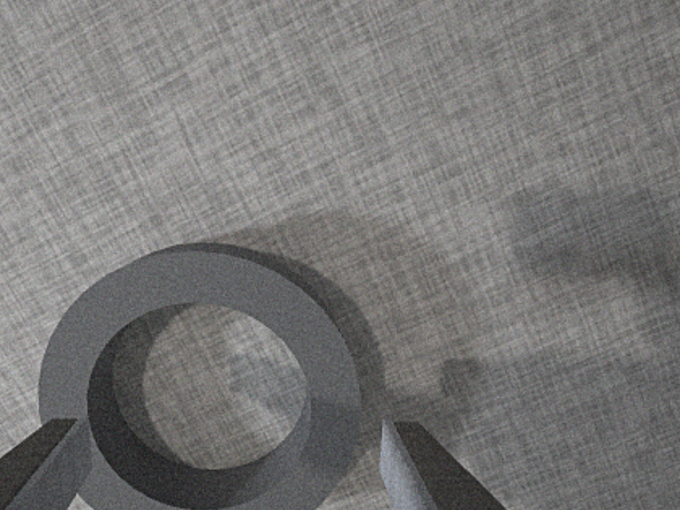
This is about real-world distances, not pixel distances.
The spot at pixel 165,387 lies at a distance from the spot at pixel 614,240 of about seventeen centimetres.
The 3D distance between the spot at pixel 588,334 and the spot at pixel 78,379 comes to eighteen centimetres.
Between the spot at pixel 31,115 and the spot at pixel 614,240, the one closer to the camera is the spot at pixel 31,115.
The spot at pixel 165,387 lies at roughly seventeen centimetres from the camera.
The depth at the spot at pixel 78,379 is fourteen centimetres.
